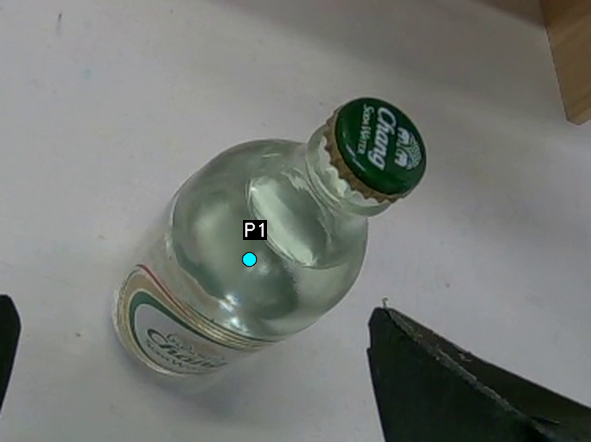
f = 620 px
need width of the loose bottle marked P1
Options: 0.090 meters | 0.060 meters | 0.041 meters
0.060 meters
